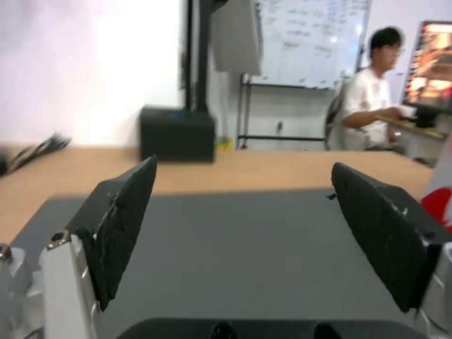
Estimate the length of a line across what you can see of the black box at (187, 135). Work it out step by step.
Physical size ≈ 19.4 cm
Edge pixels: (139, 132), (215, 137)
Apparent size = √((215 - 139)² + (137 - 132)²) = 76 px
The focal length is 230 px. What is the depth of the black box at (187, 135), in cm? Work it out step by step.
Depth = focal length × physical size / apparent size = 230 × 19.4 / 76 = 58.7 cm
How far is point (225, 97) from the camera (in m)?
2.958
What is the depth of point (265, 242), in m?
0.371
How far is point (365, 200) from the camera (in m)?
0.102
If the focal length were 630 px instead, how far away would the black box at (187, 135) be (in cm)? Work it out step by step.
Depth = focal length × physical size / apparent size = 630 × 19.4 / 76 = 160.8 cm
